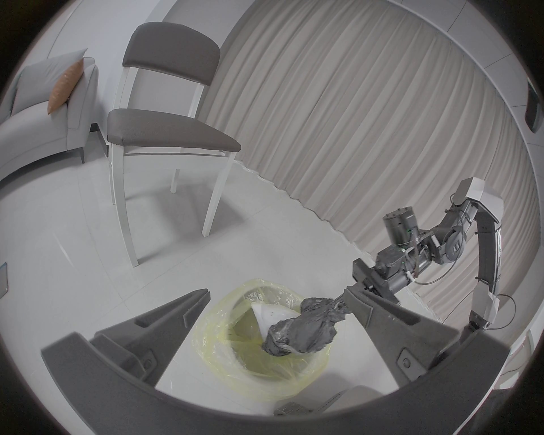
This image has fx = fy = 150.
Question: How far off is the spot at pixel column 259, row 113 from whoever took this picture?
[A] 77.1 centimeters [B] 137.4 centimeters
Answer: B

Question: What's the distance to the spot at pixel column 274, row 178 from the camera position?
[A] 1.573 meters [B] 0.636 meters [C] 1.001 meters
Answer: A

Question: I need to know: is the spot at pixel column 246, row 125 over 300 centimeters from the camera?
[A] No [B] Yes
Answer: A

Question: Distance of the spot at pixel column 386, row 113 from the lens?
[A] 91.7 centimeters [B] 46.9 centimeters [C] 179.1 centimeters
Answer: A

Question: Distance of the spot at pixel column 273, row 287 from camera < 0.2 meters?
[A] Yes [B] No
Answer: B

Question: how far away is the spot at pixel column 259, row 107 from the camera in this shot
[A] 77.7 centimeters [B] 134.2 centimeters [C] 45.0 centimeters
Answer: B

